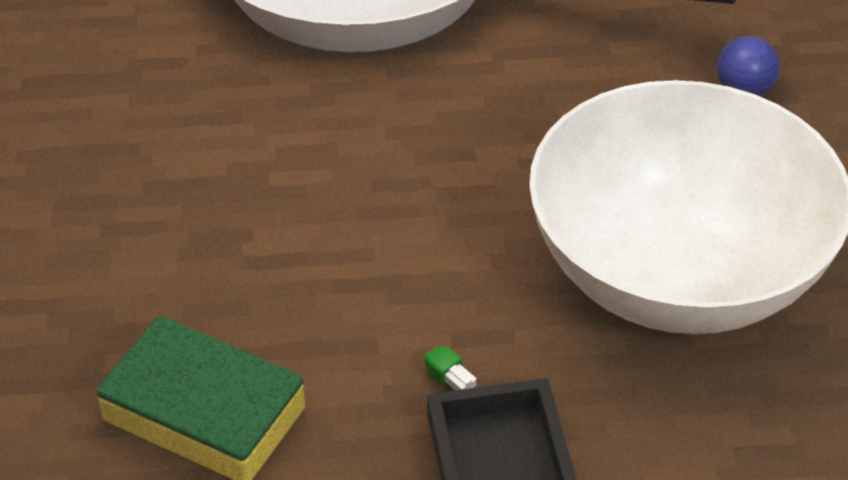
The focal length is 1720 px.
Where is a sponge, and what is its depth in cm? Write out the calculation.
Location: (202, 398)
Edges: (120, 360), (283, 434)
Apparent span = sqrt((283 - 120)**2 + (434 - 360)**2) = 179 px
Real span ~ 10.5 cm
Depth = focal length * real span / apparent span = 1720 * 10.5 / 179 = 100.9 cm
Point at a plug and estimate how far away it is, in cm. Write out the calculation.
Location: (448, 369)
Edges: (428, 352), (469, 387)
Apparent span = sqrt((469 - 428)**2 + (387 - 352)**2) = 54 px
Real span ~ 3.3 cm
Depth = focal length * real span / apparent span = 1720 * 3.3 / 54 = 105.1 cm
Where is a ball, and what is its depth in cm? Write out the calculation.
Location: (748, 65)
Edges: (719, 55), (778, 72)
Apparent span = sqrt((778 - 719)**2 + (72 - 55)**2) = 61 px
Real span ~ 4.2 cm
Depth = focal length * real span / apparent span = 1720 * 4.2 / 61 = 118.4 cm
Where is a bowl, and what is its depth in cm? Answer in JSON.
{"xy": [689, 204], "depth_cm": 111.9}
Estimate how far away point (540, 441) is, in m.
0.99
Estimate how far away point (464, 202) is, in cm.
113.2
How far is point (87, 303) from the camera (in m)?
1.07
